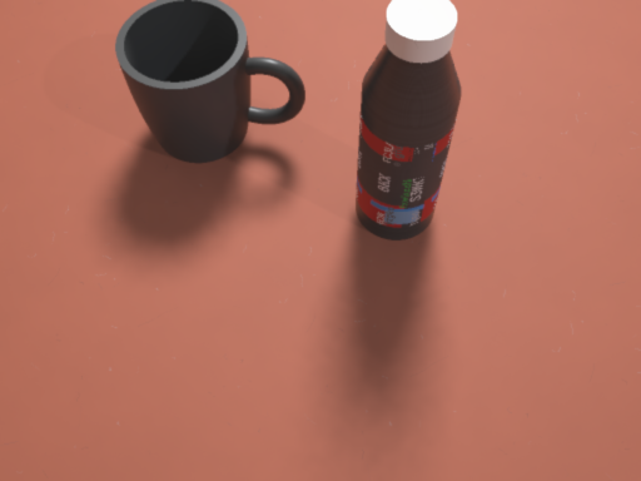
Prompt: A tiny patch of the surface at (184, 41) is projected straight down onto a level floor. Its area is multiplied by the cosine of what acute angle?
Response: 86°.

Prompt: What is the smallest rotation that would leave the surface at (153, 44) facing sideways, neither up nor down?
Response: 2°.

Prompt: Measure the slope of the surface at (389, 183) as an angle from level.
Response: 90°.

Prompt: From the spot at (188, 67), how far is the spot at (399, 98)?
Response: 7.4 inches.

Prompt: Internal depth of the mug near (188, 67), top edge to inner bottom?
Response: 2.9 inches.

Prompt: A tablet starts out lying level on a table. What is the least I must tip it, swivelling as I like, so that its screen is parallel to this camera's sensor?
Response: 30°.

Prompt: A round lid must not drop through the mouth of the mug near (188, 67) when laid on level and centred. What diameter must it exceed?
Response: 2.5 inches.

